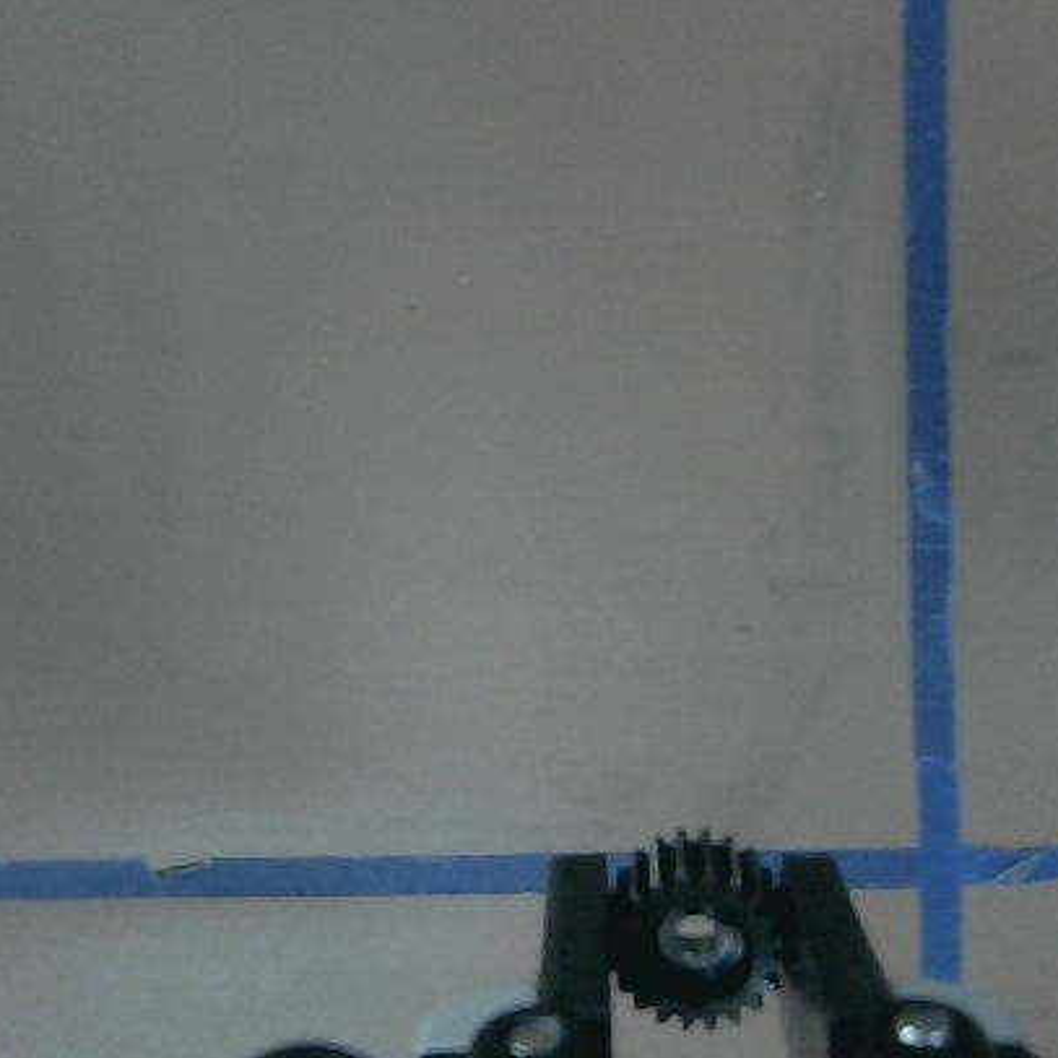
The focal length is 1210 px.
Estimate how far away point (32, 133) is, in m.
0.28
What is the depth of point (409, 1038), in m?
0.30
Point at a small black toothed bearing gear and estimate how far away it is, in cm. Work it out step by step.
Position in the image: (692, 905)
Edge pixels: (695, 838), (695, 1022)
Apparent span = 1022 - 838 = 184 px
True span ~ 2.3 cm
Depth = focal length * true span / apparent span = 1210 * 2.3 / 184 = 15.1 cm
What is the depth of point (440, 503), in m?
0.28
